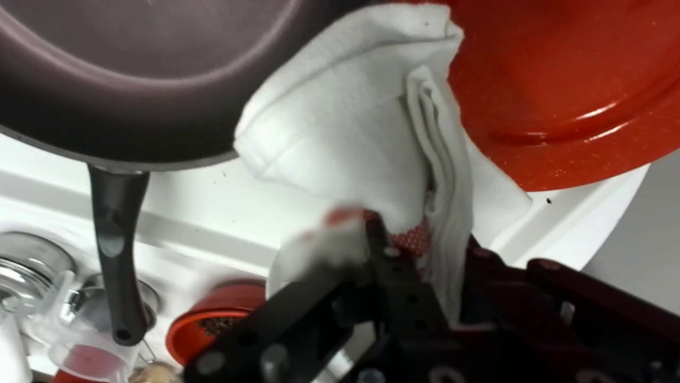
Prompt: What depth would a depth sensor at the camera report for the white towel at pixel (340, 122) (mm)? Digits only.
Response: 135

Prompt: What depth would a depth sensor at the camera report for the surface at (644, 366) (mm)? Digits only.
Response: 95

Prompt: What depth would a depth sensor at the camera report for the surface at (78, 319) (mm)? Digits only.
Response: 386

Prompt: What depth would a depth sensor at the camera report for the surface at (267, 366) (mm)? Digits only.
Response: 87

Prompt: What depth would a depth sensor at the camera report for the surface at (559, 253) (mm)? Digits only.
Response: 372

